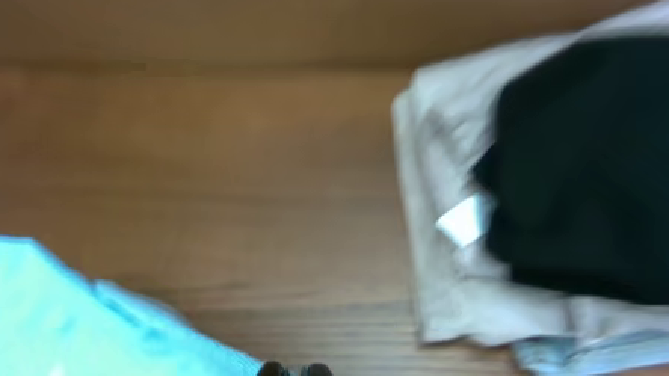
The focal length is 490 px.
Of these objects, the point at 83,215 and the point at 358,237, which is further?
the point at 83,215

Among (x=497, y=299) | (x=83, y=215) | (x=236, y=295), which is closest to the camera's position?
(x=497, y=299)

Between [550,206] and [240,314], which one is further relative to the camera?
[240,314]

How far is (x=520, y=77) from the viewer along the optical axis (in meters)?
0.398

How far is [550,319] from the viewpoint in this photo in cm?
37.0

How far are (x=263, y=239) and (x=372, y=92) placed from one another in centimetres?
20.0

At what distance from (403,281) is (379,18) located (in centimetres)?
25.2

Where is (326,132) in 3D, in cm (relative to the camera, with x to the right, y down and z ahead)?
(-0.9, -5.9, 52.5)

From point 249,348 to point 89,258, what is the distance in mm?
197

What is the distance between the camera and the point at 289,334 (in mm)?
434

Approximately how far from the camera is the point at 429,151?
0.441 meters

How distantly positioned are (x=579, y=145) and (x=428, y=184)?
0.140 m

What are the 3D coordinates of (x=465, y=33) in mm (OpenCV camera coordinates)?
(127, -151, 500)

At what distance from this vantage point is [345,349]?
0.425m

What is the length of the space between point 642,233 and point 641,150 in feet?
0.183

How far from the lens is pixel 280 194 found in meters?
0.497

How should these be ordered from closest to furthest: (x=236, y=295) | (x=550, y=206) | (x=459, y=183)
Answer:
(x=550, y=206)
(x=459, y=183)
(x=236, y=295)

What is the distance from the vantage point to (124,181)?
1.705ft

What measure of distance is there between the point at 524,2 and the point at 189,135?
14.01 inches

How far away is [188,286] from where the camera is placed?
1.512 ft

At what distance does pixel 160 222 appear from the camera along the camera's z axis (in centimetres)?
49.4

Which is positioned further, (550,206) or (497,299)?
(497,299)

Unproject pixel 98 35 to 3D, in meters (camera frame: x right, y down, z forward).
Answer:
(-0.266, -0.172, 0.538)
